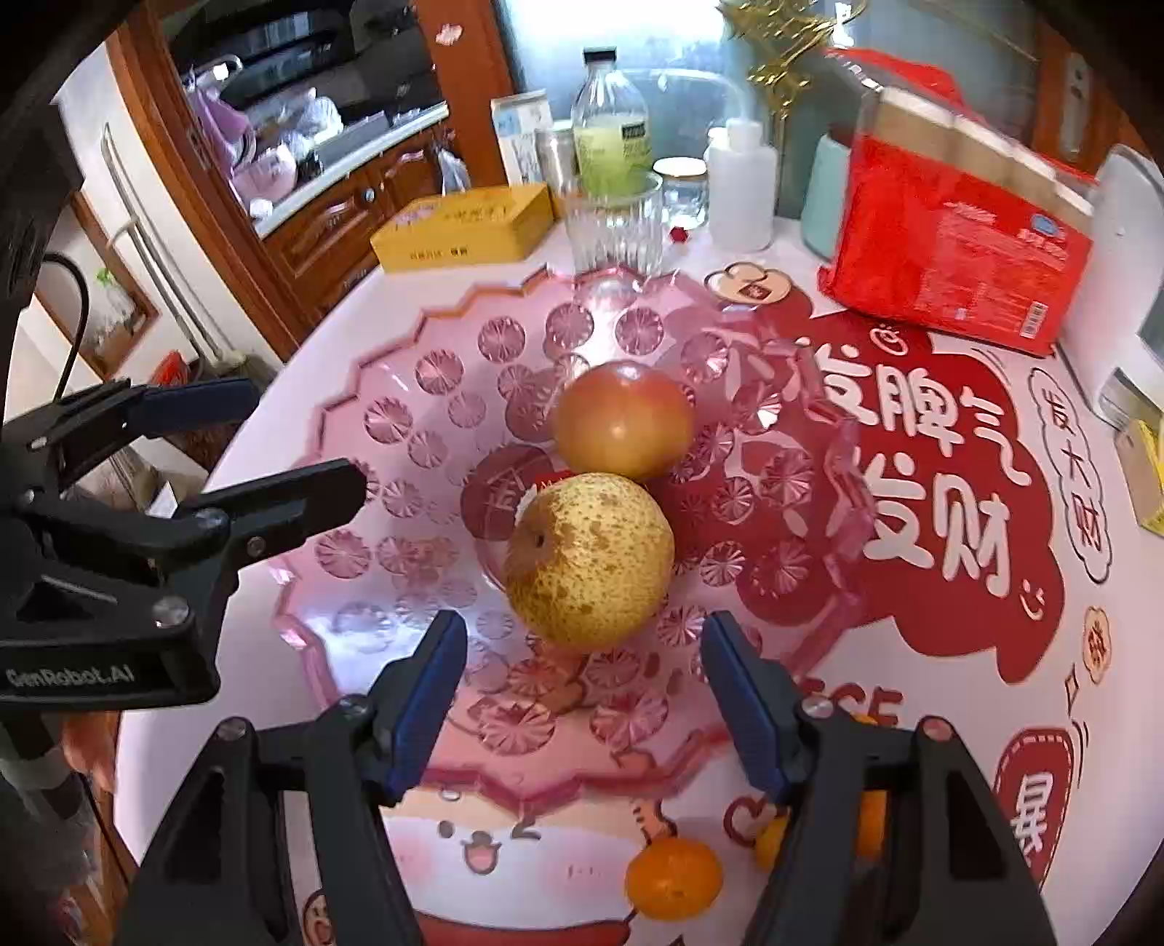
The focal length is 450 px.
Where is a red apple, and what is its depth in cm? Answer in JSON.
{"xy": [624, 418], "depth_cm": 18.7}
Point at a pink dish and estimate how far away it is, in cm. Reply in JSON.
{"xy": [442, 415], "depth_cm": 25.3}
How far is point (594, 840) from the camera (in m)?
0.158
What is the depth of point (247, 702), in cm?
20.6
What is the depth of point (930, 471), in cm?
22.0
